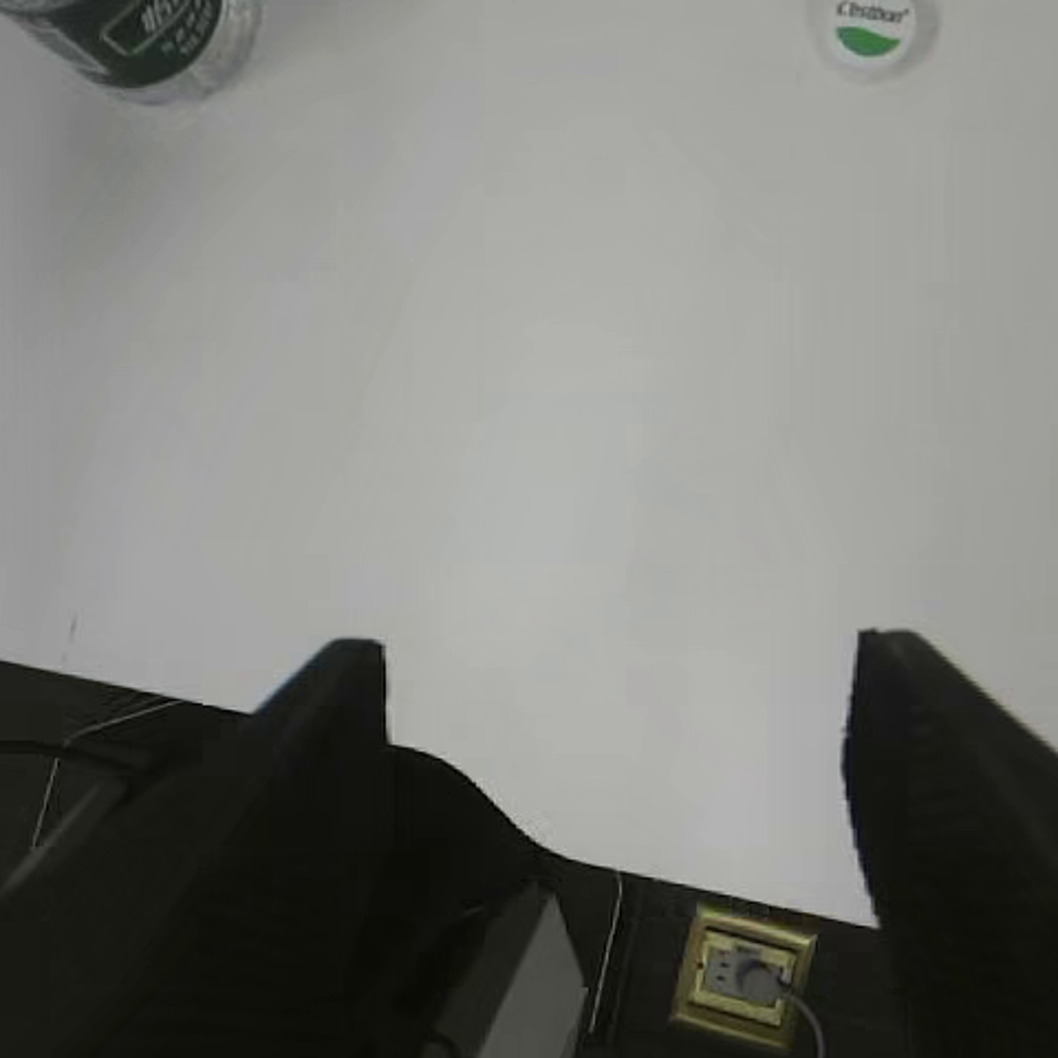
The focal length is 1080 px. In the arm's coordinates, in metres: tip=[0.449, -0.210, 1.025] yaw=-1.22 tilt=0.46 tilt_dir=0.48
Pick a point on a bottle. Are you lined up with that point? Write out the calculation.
Bottle: at (148, 49)
Going straight down, the gripper lands at: (655, 579)
Offset right in the image ≈ -0.174 m
Offset up in the image ≈ 0.184 m
Image right, in the arm's axes = (cos(yaw), sin(yaw)) = (cos(-1.22), sin(-1.22)) = (0.344, -0.939)
Image up, in the arm's axes = (-sin(yaw), cos(yaw)) = (0.939, 0.344)
Move = offset right * image right + offset up * image up = -0.174 * (0.344, -0.939) + 0.184 * (0.939, 0.344) = (0.113, 0.227) m
Goal = tip + move = (0.449, -0.210) + (0.113, 0.227) = (0.562, 0.017) m
Length of the move = sqrt(0.113^2 + 0.227^2) = 0.254 m
Lined up (within 0.02 m)? 0.254 >= 0.02, so no
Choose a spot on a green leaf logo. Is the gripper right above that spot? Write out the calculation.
Green leaf logo: at (862, 42)
Going straight down, the gripper lands at: (655, 579)
Offset right in the image ≈ 0.074 m
Offset up in the image ≈ 0.189 m
Image right, in the arm's axes = (cos(yaw), sin(yaw)) = (cos(-1.22), sin(-1.22)) = (0.344, -0.939)
Image up, in the arm's axes = (-sin(yaw), cos(yaw)) = (0.939, 0.344)
Move = offset right * image right + offset up * image up = 0.074 * (0.344, -0.939) + 0.189 * (0.939, 0.344) = (0.203, -0.004) m
Goal = tip + move = (0.449, -0.210) + (0.203, -0.004) = (0.652, -0.214) m
Length of the move = sqrt(0.203^2 + (-0.004)^2) = 0.203 m
Lined up (within 0.02 m)? 0.203 >= 0.02, so no
